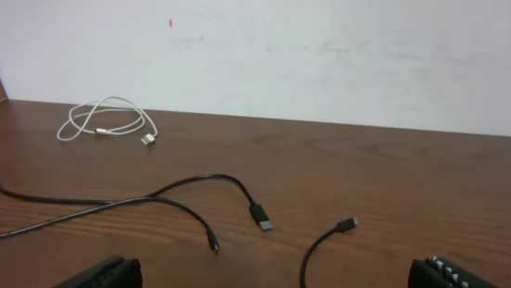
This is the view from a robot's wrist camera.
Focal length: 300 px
How far to go forward till I'm level with the black USB plug seen at (257, 212)? A rough figure will do. Use a full sentence.
Answer:
Ignoring sideways offset, the black USB plug seen at (257, 212) is ahead of the fingertips along the gripper's pointing direction by 9 in.
Left or right of the claw is the black USB plug seen at (257, 212)? Use a full sentence.
Answer:
With the gripper as reference, the black USB plug seen at (257, 212) sits to the left.
